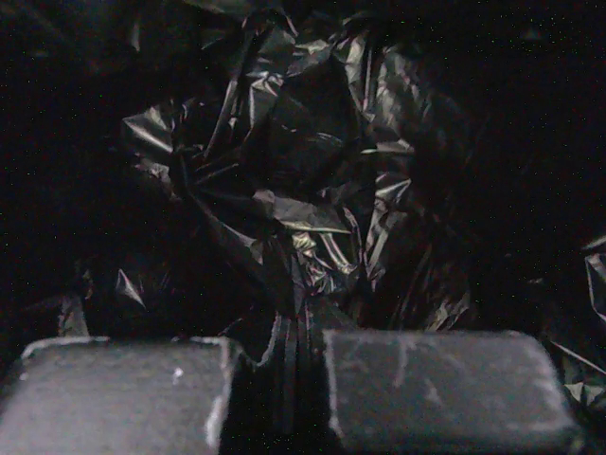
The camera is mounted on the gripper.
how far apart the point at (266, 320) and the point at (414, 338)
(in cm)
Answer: 6.1
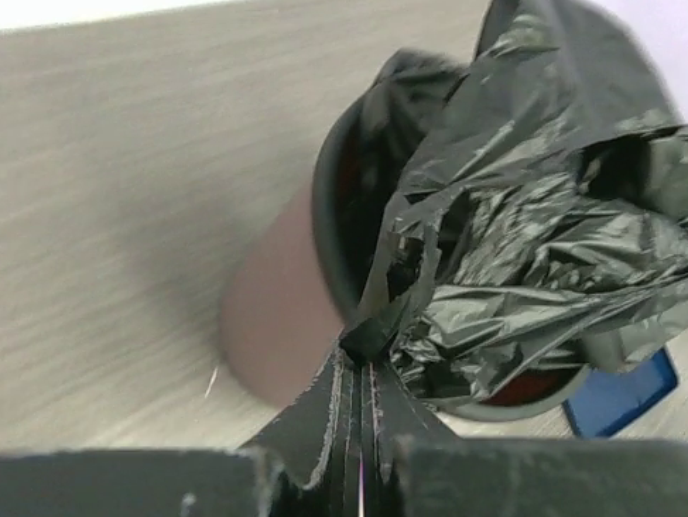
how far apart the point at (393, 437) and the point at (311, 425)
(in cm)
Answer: 1.4
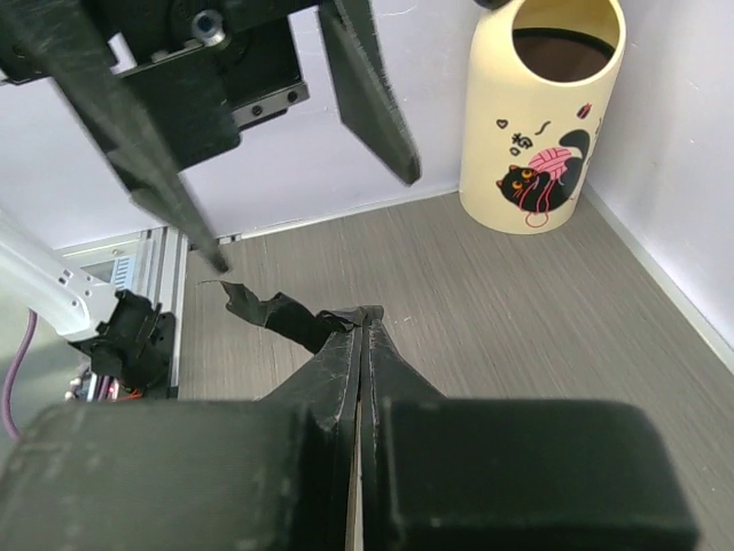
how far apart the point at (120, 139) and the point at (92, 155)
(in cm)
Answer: 64.7
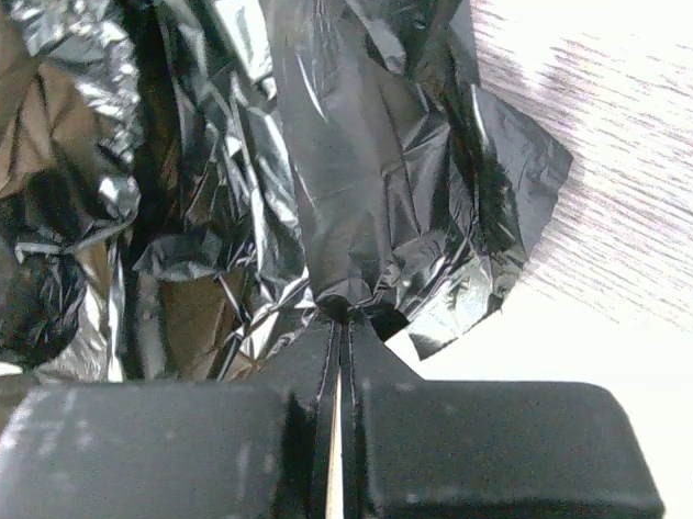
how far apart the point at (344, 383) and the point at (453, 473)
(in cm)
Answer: 5.3
